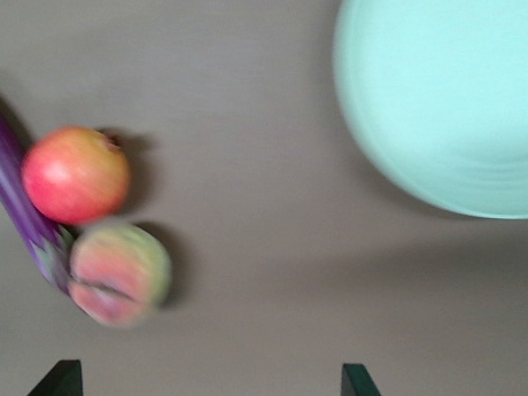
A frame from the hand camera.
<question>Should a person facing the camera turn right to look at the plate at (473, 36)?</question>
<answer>no</answer>
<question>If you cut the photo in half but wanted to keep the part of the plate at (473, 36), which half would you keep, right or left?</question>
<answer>right</answer>
